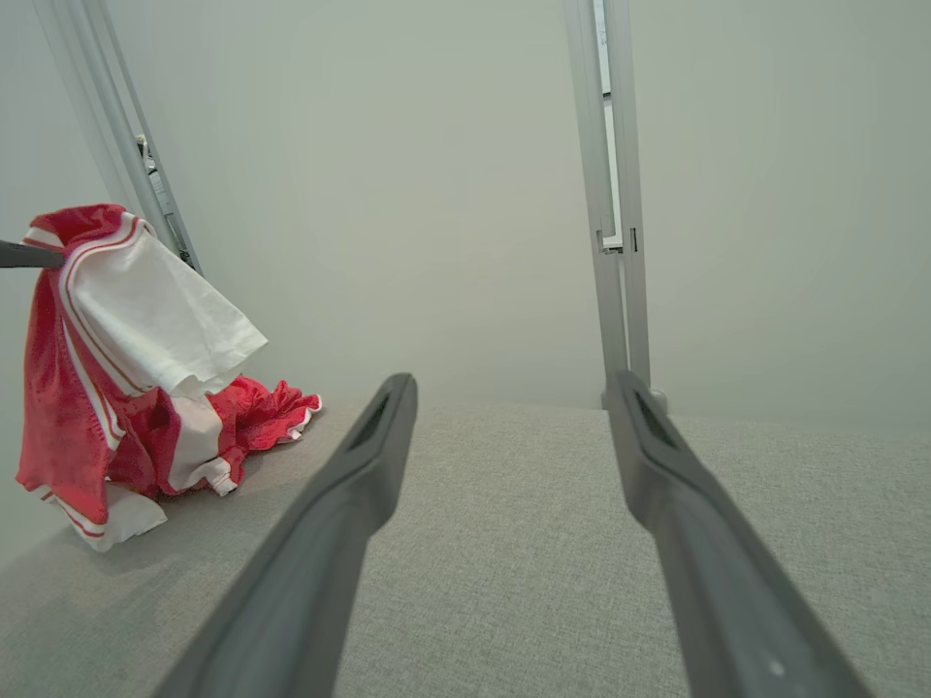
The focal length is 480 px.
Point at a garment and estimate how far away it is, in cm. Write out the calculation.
Pixel: (146, 415)
Endpoints: (21, 483), (208, 284)
Size in the image = sqrt((208 - 21)**2 + (483 - 284)**2) = 273 px
True size ~ 22.7 cm
Distance = focal length * true size / size in the image = 480 * 22.7 / 273 = 39.9 cm
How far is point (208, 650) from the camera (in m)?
0.055
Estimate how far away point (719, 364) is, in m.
0.718
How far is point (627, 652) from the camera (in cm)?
24.7
